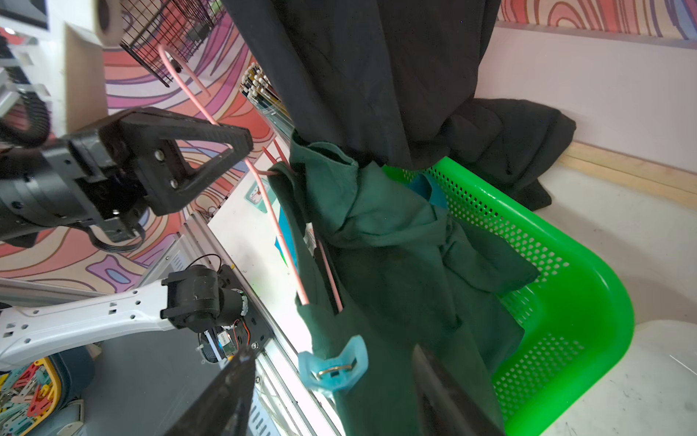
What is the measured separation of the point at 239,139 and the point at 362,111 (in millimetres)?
111

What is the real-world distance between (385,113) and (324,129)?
0.192ft

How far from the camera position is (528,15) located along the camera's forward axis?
51.1cm

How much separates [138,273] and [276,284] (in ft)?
1.396

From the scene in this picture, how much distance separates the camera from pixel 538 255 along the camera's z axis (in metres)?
0.299

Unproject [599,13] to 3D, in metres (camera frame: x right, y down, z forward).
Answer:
(0.428, -0.326, 0.448)

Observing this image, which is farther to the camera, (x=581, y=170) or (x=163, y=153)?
(x=581, y=170)

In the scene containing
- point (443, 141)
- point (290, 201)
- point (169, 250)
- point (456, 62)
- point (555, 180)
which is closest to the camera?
point (290, 201)

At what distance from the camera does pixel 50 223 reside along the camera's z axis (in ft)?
0.566

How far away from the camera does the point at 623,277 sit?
32.2cm

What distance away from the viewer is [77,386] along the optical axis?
19.23 inches

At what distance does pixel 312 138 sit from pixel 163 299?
0.324 meters

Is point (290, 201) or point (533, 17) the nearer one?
point (290, 201)

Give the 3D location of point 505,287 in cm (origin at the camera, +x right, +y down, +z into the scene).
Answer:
(19.1, 8.0, 31.4)

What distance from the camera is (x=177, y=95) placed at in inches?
19.93

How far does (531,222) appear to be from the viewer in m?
0.286

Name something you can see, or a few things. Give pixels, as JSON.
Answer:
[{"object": "light blue clothespin", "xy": [334, 367]}]

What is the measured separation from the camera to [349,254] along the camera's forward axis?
0.297 m
